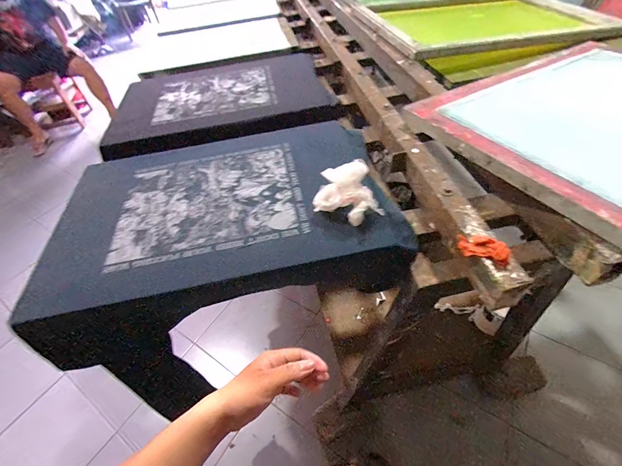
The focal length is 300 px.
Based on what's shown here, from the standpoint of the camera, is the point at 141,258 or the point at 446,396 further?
the point at 446,396

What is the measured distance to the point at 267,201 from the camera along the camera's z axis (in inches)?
22.09

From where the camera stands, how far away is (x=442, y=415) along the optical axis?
1027 mm

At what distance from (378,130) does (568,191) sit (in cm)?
36.8

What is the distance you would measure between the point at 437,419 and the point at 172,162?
3.731 ft

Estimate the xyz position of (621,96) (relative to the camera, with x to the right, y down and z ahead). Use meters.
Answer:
(0.615, -0.271, 0.599)

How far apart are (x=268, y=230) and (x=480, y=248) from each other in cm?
31.9

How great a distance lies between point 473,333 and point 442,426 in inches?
13.03

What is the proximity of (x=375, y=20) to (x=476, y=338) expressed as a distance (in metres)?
1.103

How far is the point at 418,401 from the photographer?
1.052 meters

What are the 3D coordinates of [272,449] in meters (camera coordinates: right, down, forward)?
(-0.136, 0.764, 1.065)

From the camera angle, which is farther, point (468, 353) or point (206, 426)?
point (468, 353)

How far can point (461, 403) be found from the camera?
1024 mm

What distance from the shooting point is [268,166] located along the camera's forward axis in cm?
63.1

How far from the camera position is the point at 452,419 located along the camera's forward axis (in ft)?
3.342

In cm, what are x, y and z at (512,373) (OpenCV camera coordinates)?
(67.6, 47.0, 101.5)

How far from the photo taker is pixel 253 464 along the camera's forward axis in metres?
1.046

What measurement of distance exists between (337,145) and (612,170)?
18.27 inches

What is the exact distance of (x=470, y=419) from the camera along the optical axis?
3.315ft

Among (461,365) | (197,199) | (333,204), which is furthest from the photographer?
(461,365)

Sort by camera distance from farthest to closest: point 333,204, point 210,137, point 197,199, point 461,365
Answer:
1. point 461,365
2. point 210,137
3. point 197,199
4. point 333,204

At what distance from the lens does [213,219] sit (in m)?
0.542
